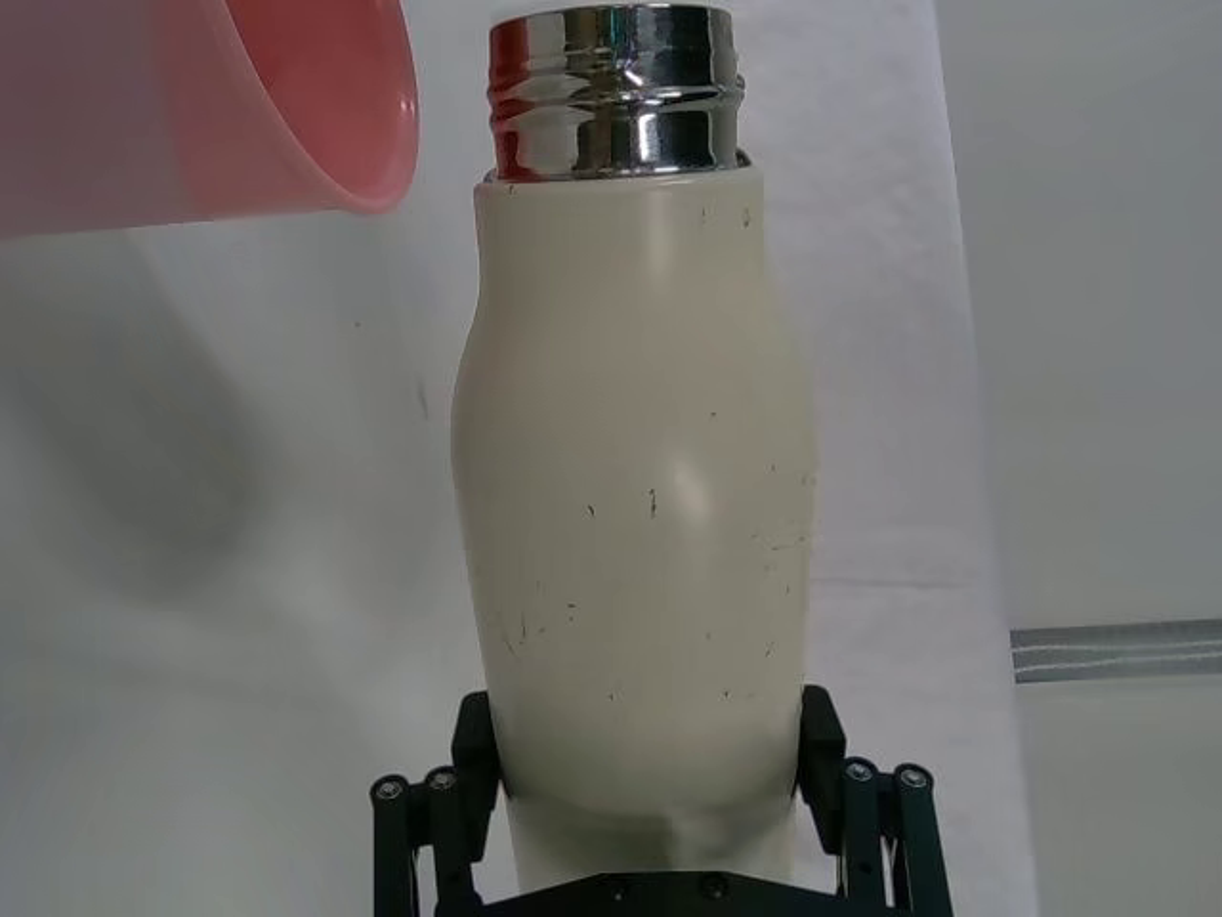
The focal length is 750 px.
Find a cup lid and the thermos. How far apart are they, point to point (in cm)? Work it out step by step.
Cup lid: pixel (615, 92), depth: about 10.6 cm
Thermos: pixel (642, 516), depth: about 11.9 cm
Gap in the image plane: about 6.1 cm
Depth gap = 11.9 - 10.6 = 1.3 cm
Distance = sqrt(gap in the image plane^2 + depth gap^2) = sqrt(6.1^2 + 1.3^2) = 6.2 cm
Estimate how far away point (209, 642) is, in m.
0.197
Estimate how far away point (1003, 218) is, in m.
0.659
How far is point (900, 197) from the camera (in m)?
0.523
